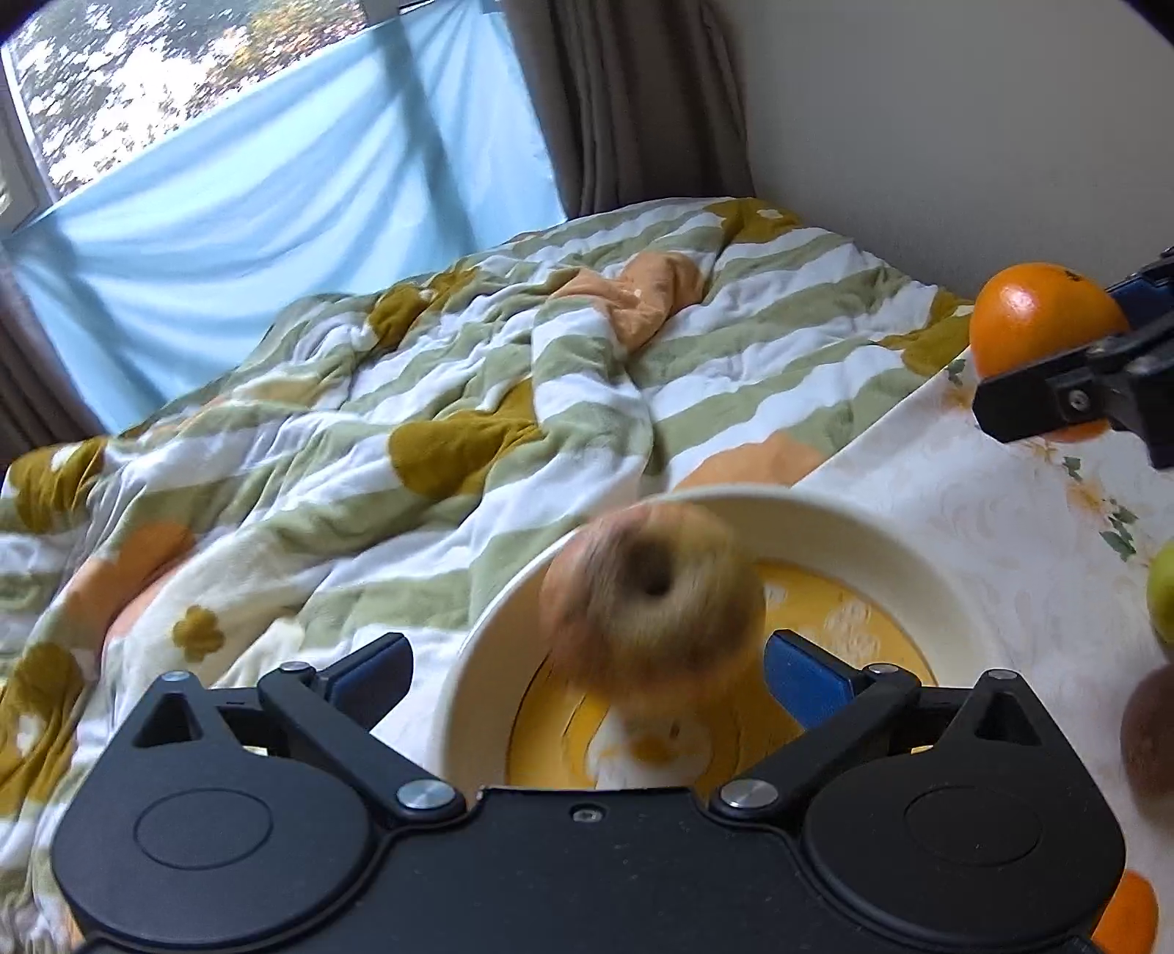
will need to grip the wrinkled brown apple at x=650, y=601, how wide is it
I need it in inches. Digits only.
2.6
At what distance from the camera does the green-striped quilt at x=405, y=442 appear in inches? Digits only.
21.9
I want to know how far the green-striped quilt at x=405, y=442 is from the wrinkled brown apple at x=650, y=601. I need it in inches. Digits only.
18.3
